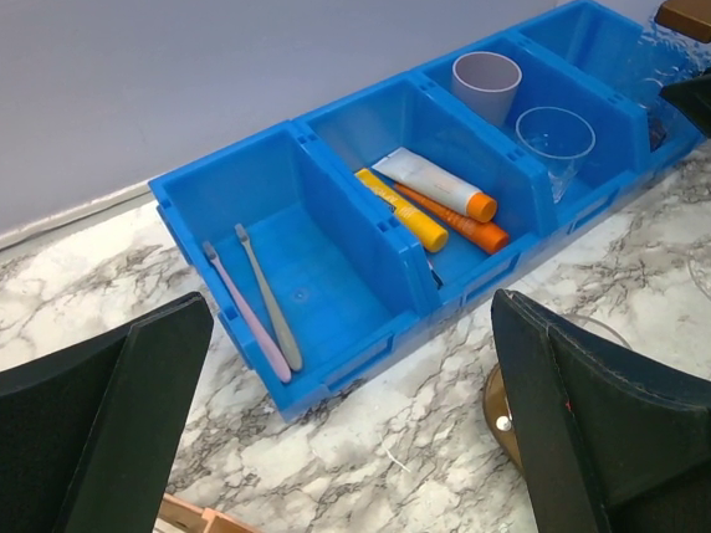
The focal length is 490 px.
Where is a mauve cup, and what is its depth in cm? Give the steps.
Position in the image: (486, 78)
Opposite edges: (452, 72), (514, 96)
Size in pixels = √((514 − 452)² + (96 − 72)²) = 66 px
Real size ≈ 7.8 cm
Distance = focal length × real size / size in pixels = 490 × 7.8 / 66 = 57.9 cm
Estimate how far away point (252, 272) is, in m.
0.514
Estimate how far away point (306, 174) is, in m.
0.504
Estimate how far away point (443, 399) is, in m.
0.439
